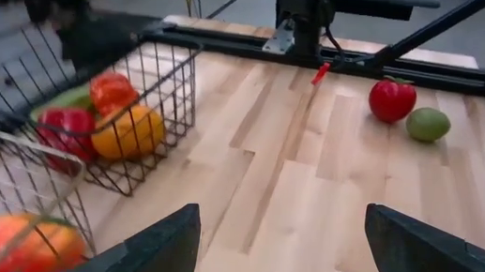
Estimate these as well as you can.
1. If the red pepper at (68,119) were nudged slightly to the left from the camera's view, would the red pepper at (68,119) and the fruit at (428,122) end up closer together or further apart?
further apart
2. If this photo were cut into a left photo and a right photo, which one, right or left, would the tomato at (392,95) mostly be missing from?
left
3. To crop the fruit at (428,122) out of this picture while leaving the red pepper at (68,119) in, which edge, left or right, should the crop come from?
right
